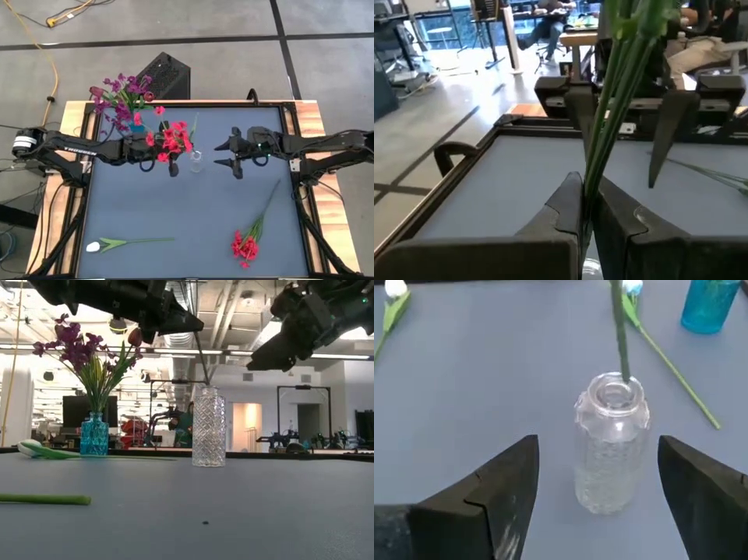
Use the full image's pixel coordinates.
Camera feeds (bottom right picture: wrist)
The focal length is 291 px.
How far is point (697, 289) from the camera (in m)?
0.409
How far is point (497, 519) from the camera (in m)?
0.063
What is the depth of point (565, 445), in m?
0.316
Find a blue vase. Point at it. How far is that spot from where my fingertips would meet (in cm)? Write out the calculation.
Where the fingertips would meet: pixel (602, 449), depth ≈ 10.9 cm
Blue vase: pixel (711, 291), depth ≈ 39.7 cm
Ahead = object depth − fingertip depth = 39.7 − 10.9 = 28.8 cm
Right of the fingertips ≈ 17.9 cm
Down from the fingertips ≈ -16.8 cm
Total distance = √(ahead² + right² + down²) = √(28.8² + 17.9² + (-16.8)²) = 37.8 cm
